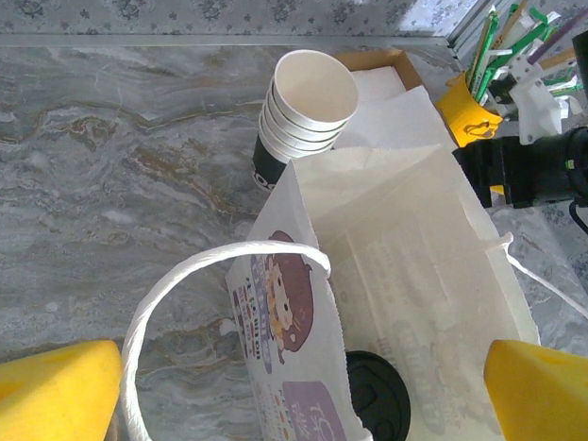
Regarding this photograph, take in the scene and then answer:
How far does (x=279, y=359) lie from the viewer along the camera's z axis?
0.803 ft

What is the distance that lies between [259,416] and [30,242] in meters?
0.303

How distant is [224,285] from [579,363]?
1.280 ft

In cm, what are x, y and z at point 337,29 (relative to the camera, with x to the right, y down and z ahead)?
(8.0, -35.0, 67.7)

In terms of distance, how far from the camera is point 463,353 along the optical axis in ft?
0.846

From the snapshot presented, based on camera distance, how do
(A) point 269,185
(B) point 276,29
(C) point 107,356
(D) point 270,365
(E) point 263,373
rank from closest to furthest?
(C) point 107,356, (D) point 270,365, (E) point 263,373, (A) point 269,185, (B) point 276,29

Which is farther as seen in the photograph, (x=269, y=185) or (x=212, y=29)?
(x=212, y=29)

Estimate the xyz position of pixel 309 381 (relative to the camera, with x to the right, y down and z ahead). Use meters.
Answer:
(0.008, 0.089, 0.204)

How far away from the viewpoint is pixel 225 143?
50.9 cm

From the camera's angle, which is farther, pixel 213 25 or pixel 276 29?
pixel 276 29

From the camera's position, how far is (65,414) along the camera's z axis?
74 millimetres

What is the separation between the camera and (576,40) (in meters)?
0.262

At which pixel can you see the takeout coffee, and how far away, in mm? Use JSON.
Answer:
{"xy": [378, 398], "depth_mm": 301}

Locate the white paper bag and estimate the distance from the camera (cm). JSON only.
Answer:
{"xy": [415, 251], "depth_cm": 28.7}

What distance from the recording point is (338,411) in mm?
174

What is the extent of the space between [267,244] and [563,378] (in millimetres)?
91

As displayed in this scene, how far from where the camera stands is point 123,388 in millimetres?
103

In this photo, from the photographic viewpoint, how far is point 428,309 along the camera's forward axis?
11.25 inches

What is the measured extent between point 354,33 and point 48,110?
0.532m
